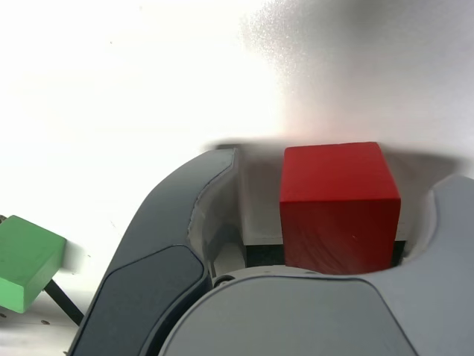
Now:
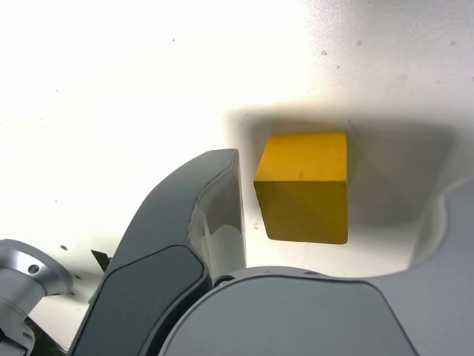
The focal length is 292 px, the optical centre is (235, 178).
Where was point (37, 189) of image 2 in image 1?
out of view
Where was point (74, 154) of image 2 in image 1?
out of view
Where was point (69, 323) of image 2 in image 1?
out of view
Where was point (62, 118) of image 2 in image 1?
out of view
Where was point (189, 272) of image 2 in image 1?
on the gripper
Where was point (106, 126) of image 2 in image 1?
out of view
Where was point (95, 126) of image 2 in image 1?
out of view
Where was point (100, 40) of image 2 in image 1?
out of view
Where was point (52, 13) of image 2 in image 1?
out of view
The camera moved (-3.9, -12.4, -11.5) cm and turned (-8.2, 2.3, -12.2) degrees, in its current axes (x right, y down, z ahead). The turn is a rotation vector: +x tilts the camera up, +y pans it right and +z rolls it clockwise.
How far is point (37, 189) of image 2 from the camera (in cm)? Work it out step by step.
Match in image 1: out of view, so can't triangulate
Depth ≈ 26.6 cm
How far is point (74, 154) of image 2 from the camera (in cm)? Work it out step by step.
Match in image 1: out of view, so can't triangulate
Depth ≈ 22.0 cm
